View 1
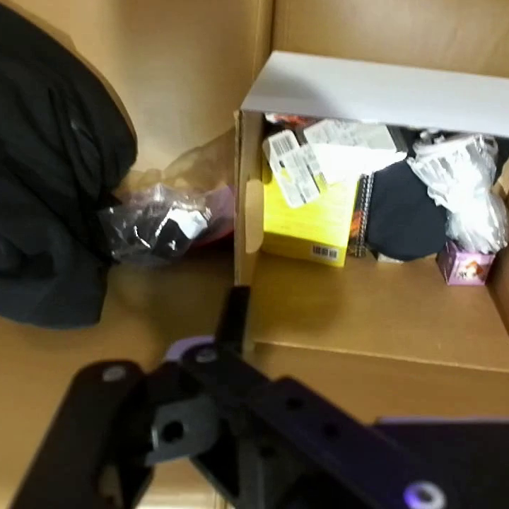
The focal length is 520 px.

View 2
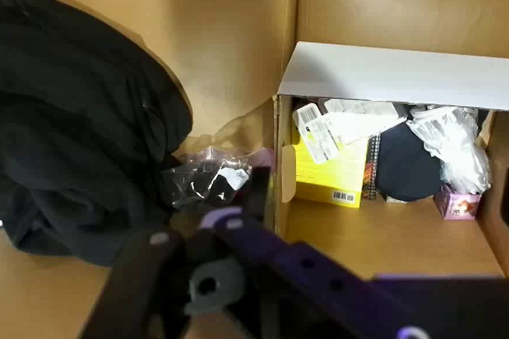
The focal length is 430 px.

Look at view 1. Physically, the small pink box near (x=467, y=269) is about 9 centimetres in length.
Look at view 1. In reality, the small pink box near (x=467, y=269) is 6 centimetres wide.
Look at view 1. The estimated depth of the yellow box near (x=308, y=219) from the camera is 79 centimetres.
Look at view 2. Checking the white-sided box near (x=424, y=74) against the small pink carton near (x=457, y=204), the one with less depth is the white-sided box.
